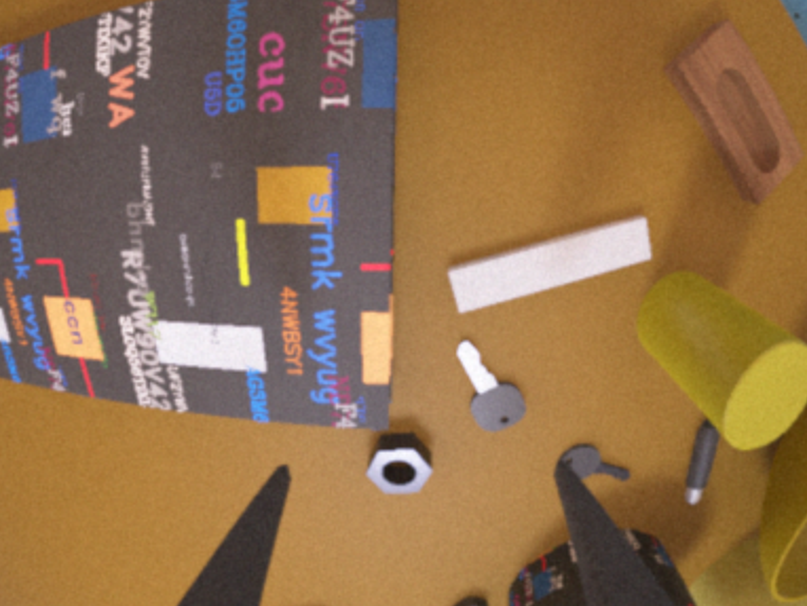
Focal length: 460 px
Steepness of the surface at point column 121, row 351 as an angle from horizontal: 0°
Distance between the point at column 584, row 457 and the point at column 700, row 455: 7cm
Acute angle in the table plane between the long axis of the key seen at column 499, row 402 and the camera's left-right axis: 62°
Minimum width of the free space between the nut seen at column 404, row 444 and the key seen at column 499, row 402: 3cm
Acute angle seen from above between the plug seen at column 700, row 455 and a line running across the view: 80°
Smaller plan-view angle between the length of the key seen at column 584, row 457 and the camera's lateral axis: 14°
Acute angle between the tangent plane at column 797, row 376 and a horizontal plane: 0°
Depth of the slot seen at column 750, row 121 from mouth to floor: 1cm
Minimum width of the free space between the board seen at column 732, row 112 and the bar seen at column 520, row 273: 5cm
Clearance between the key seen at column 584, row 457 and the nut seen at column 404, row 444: 6cm
